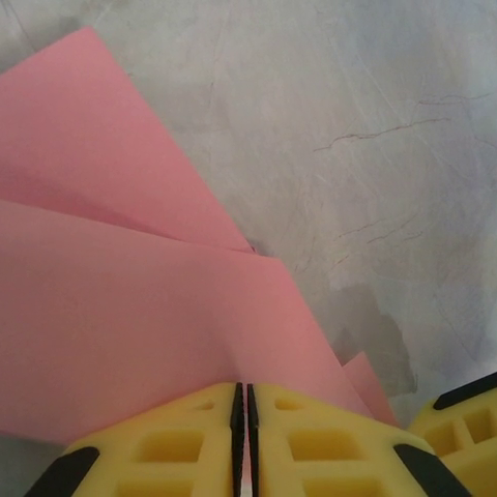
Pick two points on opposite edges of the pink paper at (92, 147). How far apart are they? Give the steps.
Real span: about 3.0 cm
Edges: (77, 215), (112, 59)
Apparent span = sqrt((112 - 77)^2 + (215 - 59)^2) = 160 px
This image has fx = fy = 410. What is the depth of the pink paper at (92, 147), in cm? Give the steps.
Distance = focal length * real span / apparent span = 410 * 3.0 / 160 = 7.7 cm
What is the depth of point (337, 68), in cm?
11.5
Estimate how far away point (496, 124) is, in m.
0.172
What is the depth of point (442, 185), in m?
0.148
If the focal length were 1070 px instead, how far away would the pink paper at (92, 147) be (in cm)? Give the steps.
Distance = focal length * real span / apparent span = 1070 * 3.0 / 160 = 20.1 cm
